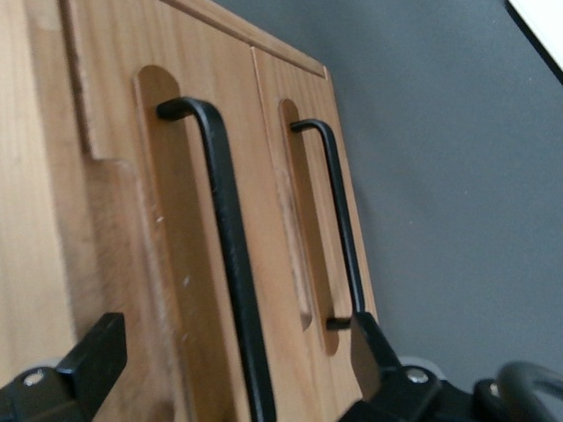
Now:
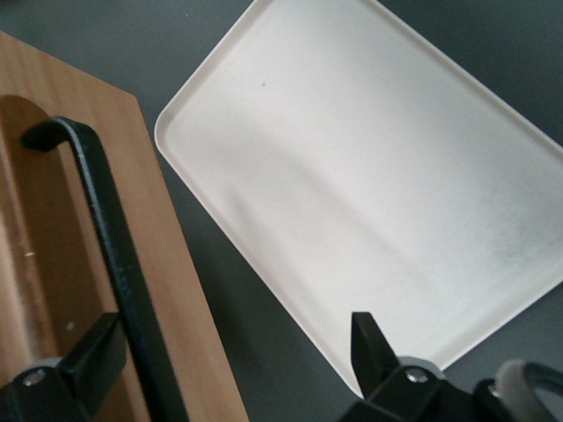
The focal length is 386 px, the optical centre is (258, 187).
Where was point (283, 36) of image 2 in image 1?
out of view
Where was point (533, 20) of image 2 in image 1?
out of view
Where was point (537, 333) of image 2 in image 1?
out of view
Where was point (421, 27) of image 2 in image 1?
out of view
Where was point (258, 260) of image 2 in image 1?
out of view
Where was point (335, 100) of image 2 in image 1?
out of view
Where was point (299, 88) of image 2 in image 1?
out of view
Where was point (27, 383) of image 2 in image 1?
on the gripper
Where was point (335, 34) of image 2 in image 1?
out of view
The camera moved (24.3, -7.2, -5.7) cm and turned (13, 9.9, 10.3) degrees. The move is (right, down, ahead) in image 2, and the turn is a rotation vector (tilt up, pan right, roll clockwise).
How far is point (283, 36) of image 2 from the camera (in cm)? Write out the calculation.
Match in image 1: out of view, so can't triangulate
Estimated depth ≈ 39.7 cm
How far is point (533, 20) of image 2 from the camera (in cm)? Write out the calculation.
Match in image 1: out of view, so can't triangulate
Estimated depth ≈ 31.7 cm
